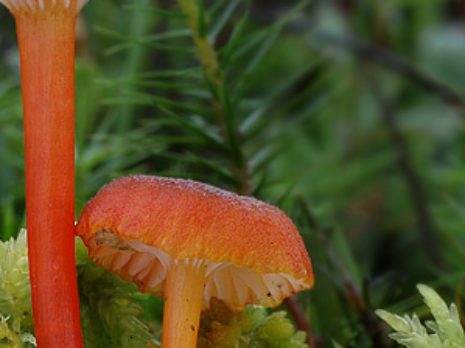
Can u tell how long the orange mushroom cap at (x=195, y=235) is Around 19 mm.
how far between the mushroom at (x=47, y=126) and the orange mushroom cap at (x=195, y=235) Around 18 mm.
